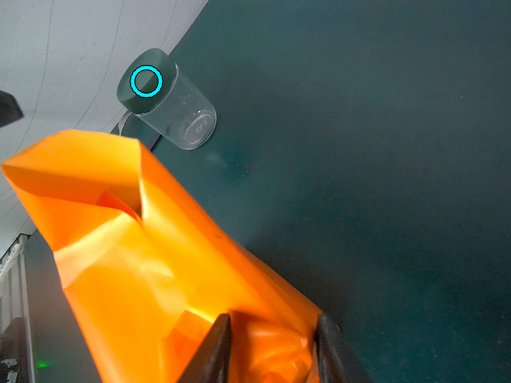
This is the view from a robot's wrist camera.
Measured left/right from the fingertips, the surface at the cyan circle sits 5.8 in to the left.
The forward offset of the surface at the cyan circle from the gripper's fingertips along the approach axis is 9.5 in.
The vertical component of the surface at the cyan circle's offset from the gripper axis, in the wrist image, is 3.3 in up.
